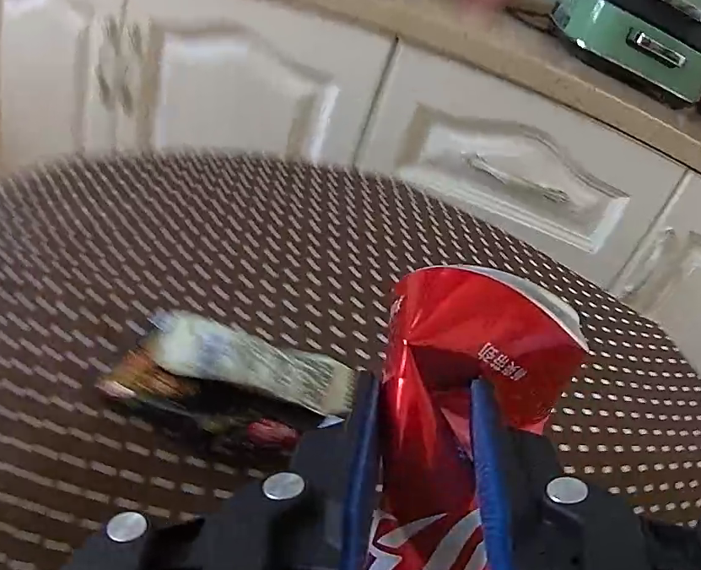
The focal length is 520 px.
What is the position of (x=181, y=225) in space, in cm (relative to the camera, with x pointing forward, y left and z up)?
(28.6, 9.7, 3.3)

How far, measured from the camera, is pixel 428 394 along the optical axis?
0.11m

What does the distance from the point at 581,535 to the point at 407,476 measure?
4.8 centimetres

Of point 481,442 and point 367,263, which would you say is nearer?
point 481,442

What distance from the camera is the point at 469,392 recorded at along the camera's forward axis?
11.2 centimetres

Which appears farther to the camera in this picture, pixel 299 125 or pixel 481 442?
pixel 299 125

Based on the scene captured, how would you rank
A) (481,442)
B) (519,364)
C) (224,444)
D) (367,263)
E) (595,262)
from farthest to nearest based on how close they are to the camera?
(595,262) > (367,263) > (224,444) > (519,364) > (481,442)

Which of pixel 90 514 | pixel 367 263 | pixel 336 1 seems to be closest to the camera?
pixel 90 514

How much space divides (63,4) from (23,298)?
704 mm

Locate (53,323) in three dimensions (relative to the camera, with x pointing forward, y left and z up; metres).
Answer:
(0.210, 0.136, -0.018)

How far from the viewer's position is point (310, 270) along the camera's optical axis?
28.6 cm

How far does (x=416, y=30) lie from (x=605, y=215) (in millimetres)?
341

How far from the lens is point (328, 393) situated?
21.8 cm

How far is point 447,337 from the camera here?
116mm

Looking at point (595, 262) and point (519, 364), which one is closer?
point (519, 364)

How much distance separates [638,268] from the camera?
65.1cm

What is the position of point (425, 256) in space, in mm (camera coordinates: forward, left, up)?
(324, -47, 18)

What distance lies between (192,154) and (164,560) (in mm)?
316

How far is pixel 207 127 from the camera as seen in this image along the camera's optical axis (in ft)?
2.35

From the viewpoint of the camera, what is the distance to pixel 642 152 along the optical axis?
558mm

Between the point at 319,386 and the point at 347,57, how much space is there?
501mm

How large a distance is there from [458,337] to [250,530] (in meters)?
0.07

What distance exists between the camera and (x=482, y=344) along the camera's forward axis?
117 mm
